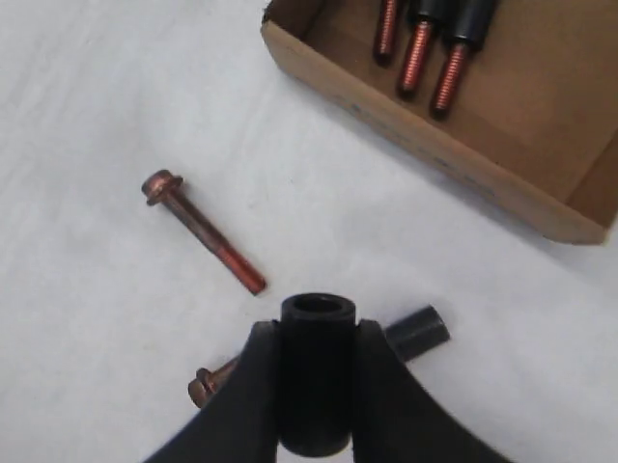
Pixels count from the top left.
The depth of the spot at pixel (297,391) is 101 mm.
The 3D distance between the spot at pixel (323,387) and the spot at pixel (473,172) comes to 108 mm.
The spot at pixel (473,172) is at a depth of 176 mm.
From the viewpoint of this photo, the spot at pixel (331,438) is 102 mm away.
Between the spot at pixel (23,197) and the spot at pixel (290,430), the one that lies farther from the camera is the spot at pixel (23,197).
By my estimate, the spot at pixel (603,248) is 208 mm from the camera.
From the lens, the spot at pixel (323,387) is about 101 mm away.
The distance separating the spot at pixel (331,438) and the spot at pixel (297,391) is roughly 13 mm.
